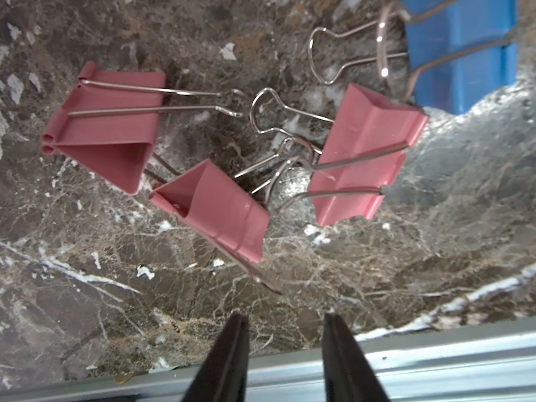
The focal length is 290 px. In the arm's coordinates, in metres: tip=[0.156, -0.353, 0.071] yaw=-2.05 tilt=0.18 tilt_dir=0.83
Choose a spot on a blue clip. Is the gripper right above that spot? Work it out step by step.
Blue clip: pixel (461, 15)
Going straight down, the gripper lands at: (306, 214)
Gap right in the picture ≈ 0.047 m
Gap up in the picture ≈ 0.086 m
Picture right, in the arm's axes = (cos(yaw), sin(yaw)) = (cos(-2.05), sin(-2.05)) = (-0.461, -0.887)
Picture up, in the arm's axes = (-sin(yaw), cos(yaw)) = (0.887, -0.461)
Move = gap right × picture right + gap up × picture up = 0.047 × (-0.461, -0.887) + 0.086 × (0.887, -0.461) = (0.055, -0.081) m
Target = tip + move = (0.156, -0.353) + (0.055, -0.081) = (0.211, -0.434) m
Distance to move = √(0.055² + (-0.081)²) = 0.098 m
Lined up (within 0.02 m)? 0.098 ≥ 0.02, so no
